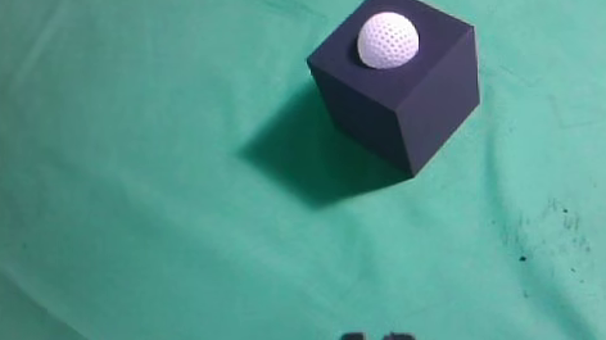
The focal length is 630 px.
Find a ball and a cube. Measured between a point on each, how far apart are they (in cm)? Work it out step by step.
Ball: at (387, 40), depth ≈ 39.1 cm
Cube: at (406, 98), depth ≈ 38.2 cm
Difference across the image ≈ 3.9 cm
Depth difference = 39.1 - 38.2 = 0.9 cm
Total distance = sqrt(difference across the image^2 + depth difference^2) = sqrt(3.9^2 + 0.9^2) = 4.0 cm
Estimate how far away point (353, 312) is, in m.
0.414
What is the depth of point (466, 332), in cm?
39.4
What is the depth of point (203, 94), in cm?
53.9
